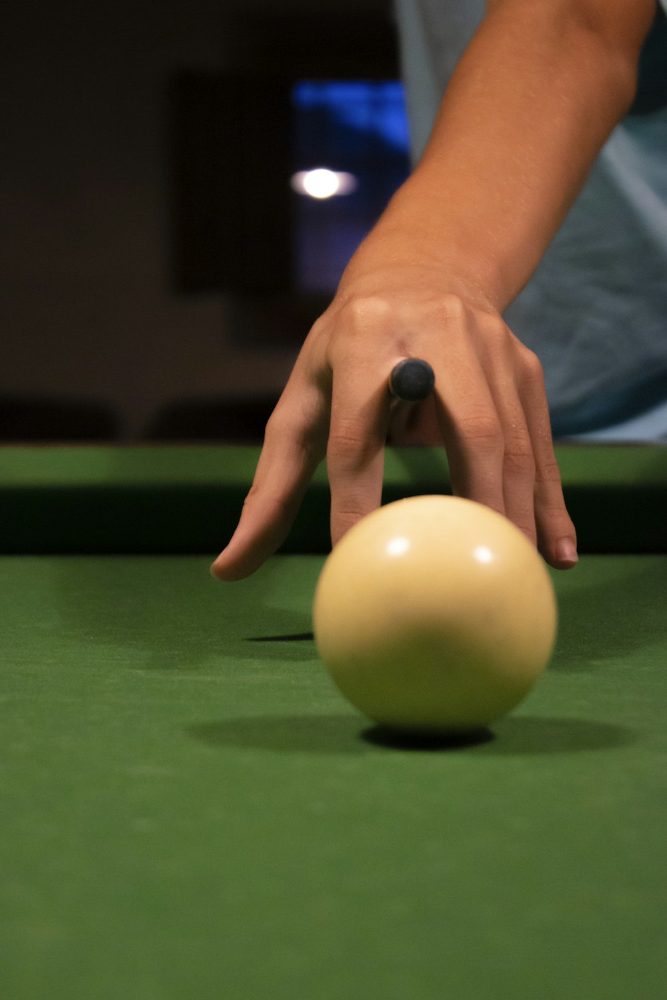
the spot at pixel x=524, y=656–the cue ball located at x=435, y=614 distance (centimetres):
2.4
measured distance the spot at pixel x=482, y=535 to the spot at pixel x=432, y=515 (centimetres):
1.3
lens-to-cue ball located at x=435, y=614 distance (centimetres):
41.7
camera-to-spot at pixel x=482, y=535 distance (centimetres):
43.2
